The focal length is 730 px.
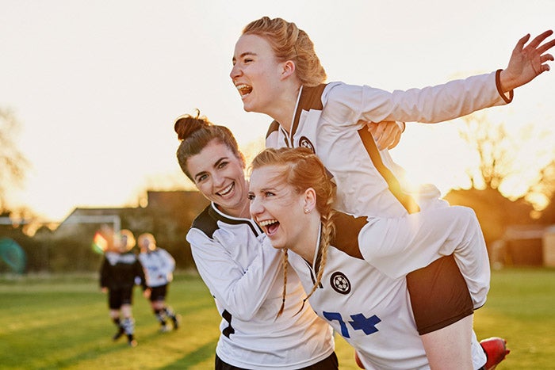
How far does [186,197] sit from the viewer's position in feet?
132

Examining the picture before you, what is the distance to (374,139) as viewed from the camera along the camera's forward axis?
340 centimetres

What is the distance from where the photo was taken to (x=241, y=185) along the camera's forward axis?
3.95 m

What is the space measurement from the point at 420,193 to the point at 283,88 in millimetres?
843

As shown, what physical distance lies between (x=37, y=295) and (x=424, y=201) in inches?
991

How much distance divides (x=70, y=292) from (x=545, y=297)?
16.9 meters

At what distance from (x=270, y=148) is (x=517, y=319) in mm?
12749

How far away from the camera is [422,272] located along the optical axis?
122 inches

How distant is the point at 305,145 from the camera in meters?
3.43

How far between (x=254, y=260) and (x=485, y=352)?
1.23m

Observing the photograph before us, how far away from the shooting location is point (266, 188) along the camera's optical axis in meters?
3.22

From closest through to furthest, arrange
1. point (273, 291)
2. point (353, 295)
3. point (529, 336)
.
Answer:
point (353, 295) → point (273, 291) → point (529, 336)

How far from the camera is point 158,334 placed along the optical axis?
44.6 ft

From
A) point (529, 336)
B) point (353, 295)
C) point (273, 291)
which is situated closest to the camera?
point (353, 295)

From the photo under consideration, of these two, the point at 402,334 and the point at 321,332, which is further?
the point at 321,332

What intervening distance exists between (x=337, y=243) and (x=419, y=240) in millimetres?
355

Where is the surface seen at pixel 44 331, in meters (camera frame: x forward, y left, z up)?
(14.45, 4.63, -2.92)

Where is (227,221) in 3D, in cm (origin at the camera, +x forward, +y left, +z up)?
(390, 27, -20)

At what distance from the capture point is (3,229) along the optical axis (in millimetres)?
34938

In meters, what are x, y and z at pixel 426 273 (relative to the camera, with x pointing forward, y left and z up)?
(3.10, -0.64, -0.38)

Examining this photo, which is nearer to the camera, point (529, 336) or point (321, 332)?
point (321, 332)

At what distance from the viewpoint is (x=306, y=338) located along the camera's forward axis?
384cm

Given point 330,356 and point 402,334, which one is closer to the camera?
point 402,334
